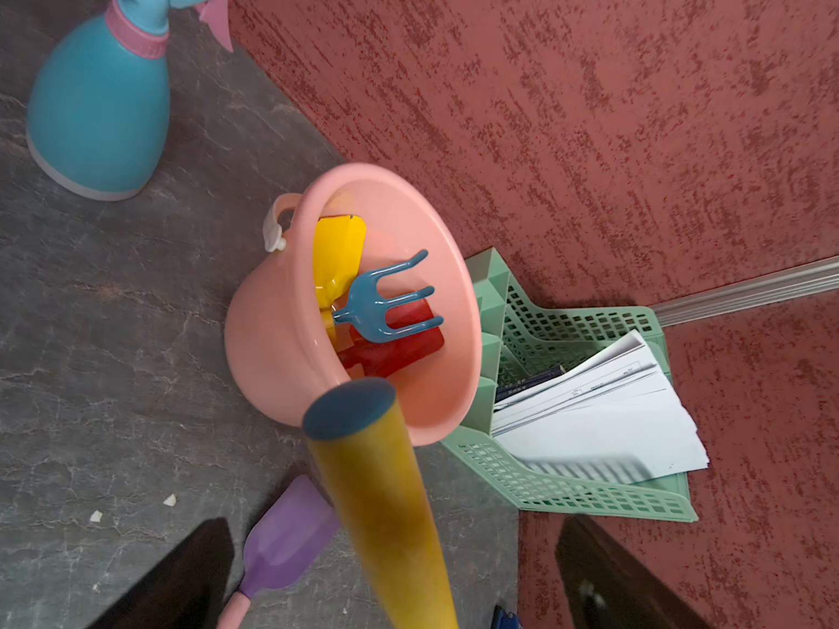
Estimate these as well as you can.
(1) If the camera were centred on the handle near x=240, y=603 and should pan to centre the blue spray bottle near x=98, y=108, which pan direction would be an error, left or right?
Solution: Right
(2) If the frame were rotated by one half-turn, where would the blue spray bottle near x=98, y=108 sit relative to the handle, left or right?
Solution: Right
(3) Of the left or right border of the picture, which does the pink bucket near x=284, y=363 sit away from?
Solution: Right
